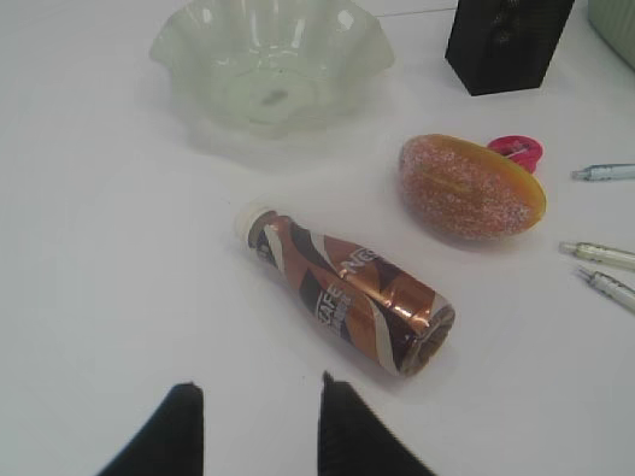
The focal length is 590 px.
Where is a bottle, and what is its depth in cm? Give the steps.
Location: (352, 291)
Edge pixels: (249, 223), (438, 349)
Apparent size = √((438 − 249)² + (349 − 223)²) = 227 px
Physical size ≈ 15.4 cm
Distance from the camera = focal length × physical size / apparent size = 590 × 15.4 / 227 = 40.0 cm
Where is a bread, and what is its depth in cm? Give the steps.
Location: (469, 183)
Edge pixels: (398, 172), (543, 215)
Apparent size = √((543 − 398)² + (215 − 172)²) = 151 px
Physical size ≈ 10.9 cm
Distance from the camera = focal length × physical size / apparent size = 590 × 10.9 / 151 = 42.6 cm
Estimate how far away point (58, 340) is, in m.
0.413
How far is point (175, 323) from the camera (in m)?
0.419
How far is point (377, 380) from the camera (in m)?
0.388
